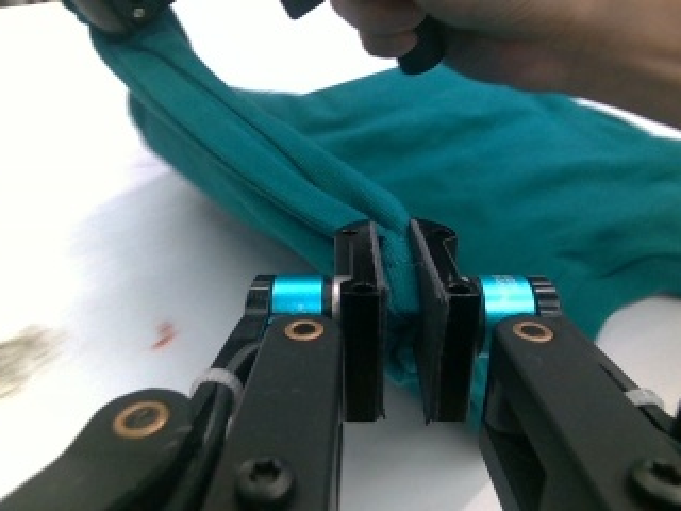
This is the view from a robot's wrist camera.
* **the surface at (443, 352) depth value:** 8.4 centimetres.
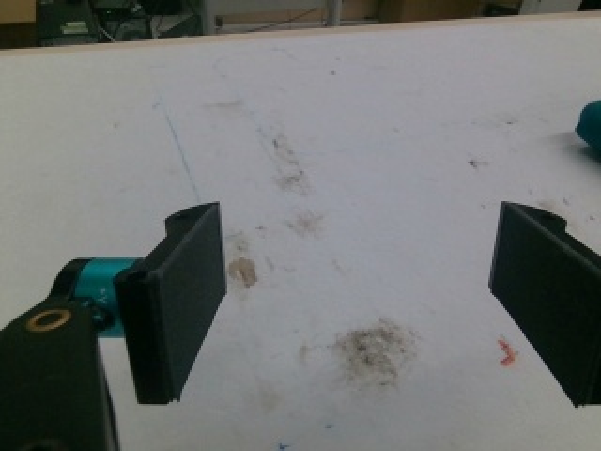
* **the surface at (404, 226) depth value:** 21.0 centimetres.
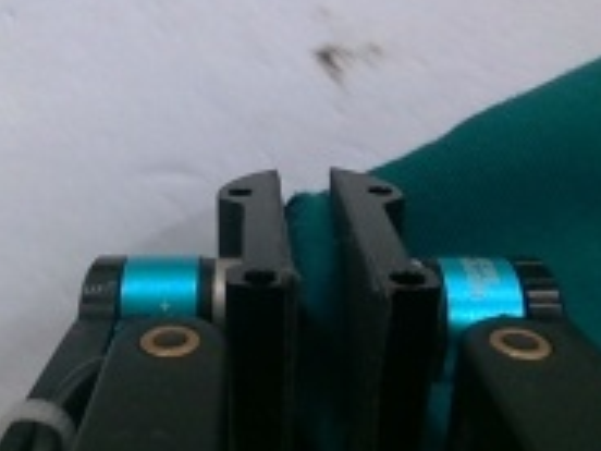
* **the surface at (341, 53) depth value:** 13.7 centimetres.
